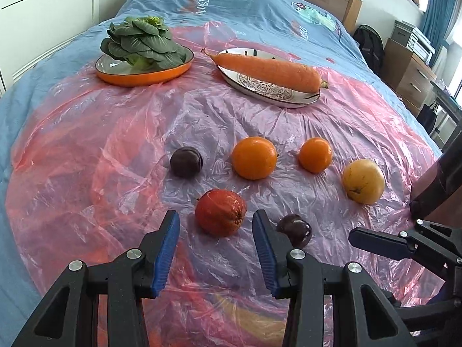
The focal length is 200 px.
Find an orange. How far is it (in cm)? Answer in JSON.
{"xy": [254, 157], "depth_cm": 17.2}
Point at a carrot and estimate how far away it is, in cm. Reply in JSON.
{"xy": [296, 77], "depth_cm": 28.6}
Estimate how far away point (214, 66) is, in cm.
33.3
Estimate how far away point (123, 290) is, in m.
0.06
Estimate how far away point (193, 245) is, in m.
0.13
